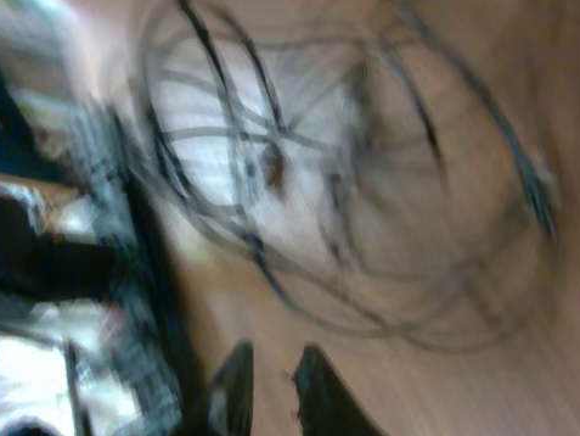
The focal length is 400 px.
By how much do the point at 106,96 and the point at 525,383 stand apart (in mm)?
474

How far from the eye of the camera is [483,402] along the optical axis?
0.184 metres

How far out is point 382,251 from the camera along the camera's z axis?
0.732ft

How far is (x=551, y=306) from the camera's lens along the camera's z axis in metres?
0.172

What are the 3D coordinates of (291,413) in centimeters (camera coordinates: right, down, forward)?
(0.1, 12.4, 25.0)

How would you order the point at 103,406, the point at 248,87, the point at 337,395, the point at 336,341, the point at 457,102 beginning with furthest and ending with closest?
the point at 103,406 → the point at 248,87 → the point at 336,341 → the point at 457,102 → the point at 337,395

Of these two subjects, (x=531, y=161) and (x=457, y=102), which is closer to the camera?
(x=531, y=161)

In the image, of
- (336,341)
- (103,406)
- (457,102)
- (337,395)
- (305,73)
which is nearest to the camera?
(337,395)

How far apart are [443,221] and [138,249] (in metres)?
0.258

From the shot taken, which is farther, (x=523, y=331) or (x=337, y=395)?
(x=523, y=331)

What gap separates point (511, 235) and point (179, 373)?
0.247 metres

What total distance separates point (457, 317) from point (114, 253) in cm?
27.3

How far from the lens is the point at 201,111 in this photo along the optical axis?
1.110 feet

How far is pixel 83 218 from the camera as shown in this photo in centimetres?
39.9

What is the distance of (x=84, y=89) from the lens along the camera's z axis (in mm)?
494

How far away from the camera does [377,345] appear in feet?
0.719

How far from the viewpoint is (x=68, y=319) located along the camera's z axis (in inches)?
11.62

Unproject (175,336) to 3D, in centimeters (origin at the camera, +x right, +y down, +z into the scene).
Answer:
(-9.3, 9.6, 31.8)

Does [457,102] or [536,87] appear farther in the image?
[457,102]

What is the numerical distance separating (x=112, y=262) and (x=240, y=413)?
0.300 metres

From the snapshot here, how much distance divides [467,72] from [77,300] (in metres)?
0.301

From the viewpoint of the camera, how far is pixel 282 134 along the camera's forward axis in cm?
27.8

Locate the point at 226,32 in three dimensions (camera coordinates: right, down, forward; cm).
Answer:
(-5.3, -15.6, 32.8)
